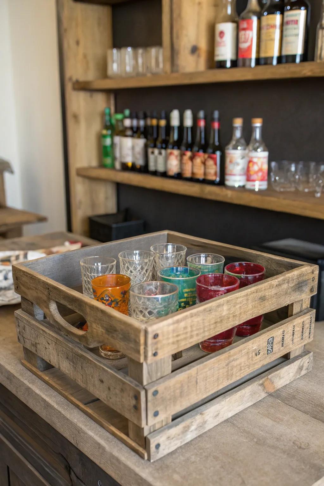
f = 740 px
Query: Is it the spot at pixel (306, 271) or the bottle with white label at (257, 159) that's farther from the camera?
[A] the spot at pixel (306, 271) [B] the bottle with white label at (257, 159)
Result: B
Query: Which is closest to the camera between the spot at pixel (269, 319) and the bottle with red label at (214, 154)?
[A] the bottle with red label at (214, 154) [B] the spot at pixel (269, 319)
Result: B
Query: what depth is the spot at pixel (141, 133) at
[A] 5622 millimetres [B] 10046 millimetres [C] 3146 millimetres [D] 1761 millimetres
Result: C
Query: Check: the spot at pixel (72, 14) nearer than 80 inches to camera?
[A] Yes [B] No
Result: B
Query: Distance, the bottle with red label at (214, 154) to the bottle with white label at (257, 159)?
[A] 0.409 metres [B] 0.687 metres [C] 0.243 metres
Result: C
